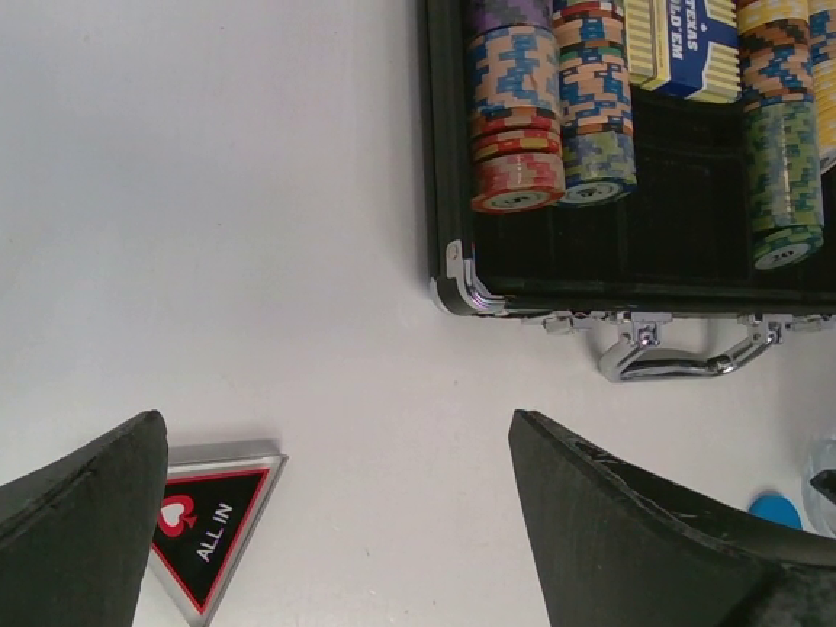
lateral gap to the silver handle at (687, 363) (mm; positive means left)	-186
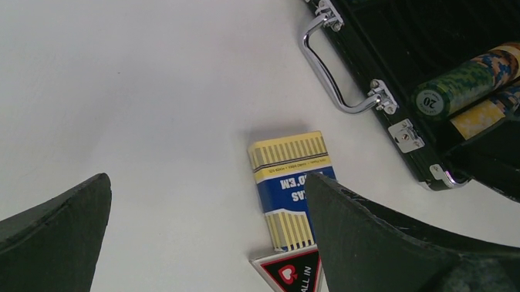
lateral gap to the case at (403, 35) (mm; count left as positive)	-219
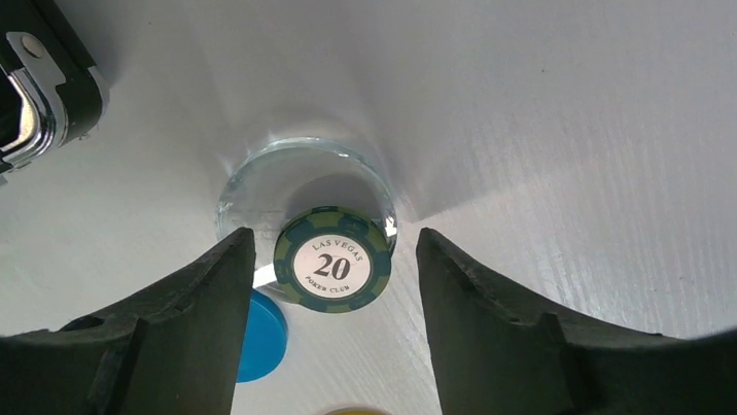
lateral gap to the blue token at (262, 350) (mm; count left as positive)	31
